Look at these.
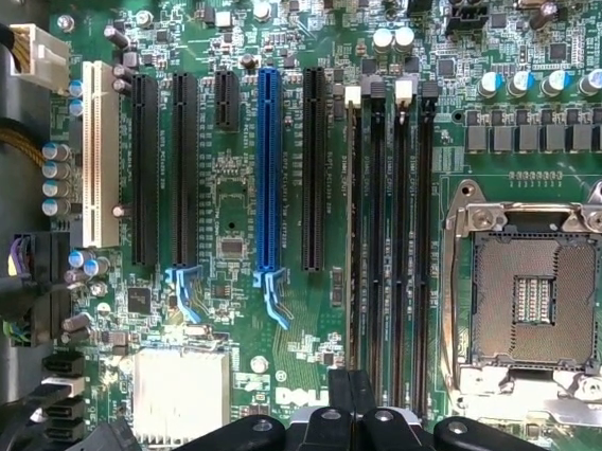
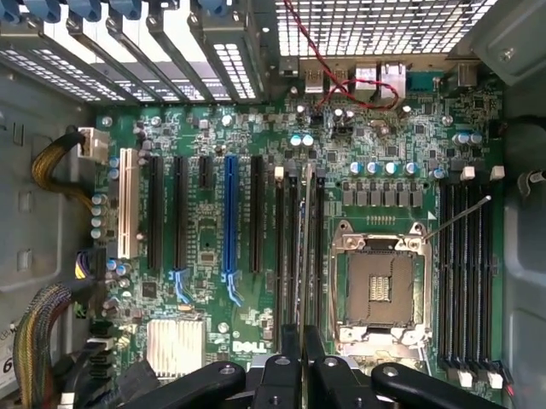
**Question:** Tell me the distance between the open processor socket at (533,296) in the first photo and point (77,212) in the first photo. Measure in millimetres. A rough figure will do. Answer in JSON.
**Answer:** {"result_mm": 219}

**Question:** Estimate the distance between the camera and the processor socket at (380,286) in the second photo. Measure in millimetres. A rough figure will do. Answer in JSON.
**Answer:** {"result_mm": 258}

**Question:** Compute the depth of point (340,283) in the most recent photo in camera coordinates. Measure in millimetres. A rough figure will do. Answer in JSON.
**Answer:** {"result_mm": 260}

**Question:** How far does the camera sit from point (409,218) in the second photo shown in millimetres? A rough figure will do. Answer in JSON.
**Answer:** {"result_mm": 257}

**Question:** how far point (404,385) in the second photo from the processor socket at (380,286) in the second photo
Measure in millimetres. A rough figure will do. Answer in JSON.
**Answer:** {"result_mm": 170}

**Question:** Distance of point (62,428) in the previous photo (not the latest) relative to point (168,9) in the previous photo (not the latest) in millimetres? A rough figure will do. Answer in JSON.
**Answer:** {"result_mm": 212}

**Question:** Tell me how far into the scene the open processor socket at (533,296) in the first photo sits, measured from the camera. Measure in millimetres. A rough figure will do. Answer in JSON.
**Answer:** {"result_mm": 176}

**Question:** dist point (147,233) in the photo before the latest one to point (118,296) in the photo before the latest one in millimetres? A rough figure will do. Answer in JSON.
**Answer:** {"result_mm": 39}

